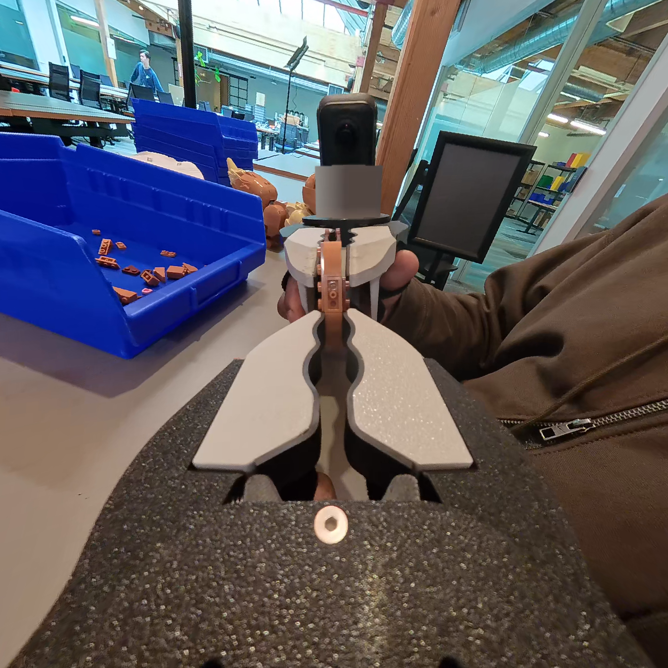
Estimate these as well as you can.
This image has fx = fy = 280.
- The point at <663, 96> — depth?
a: 141.1 centimeters
b: 207.6 centimeters
- a
- closer to camera: the point at <591, 16> or the point at <415, 472>?
a: the point at <591, 16>
b: the point at <415, 472>
- b
- Depth check: is the point at <371, 330> in front of the point at <94, 520> from the camera's point of view?
a: No
b: Yes
- b
- Compute the norm of the vector from the point at <329, 474> to the point at <663, 96>.
a: 423.9 centimeters
b: 737.9 centimeters
c: 243.5 centimeters
d: 1284.5 centimeters
- c
- Between the point at <371, 330> and the point at <415, 472>, how far is it?
a: 5.8 centimeters
b: 12.5 centimeters
c: 58.1 centimeters
d: 26.9 centimeters
- a
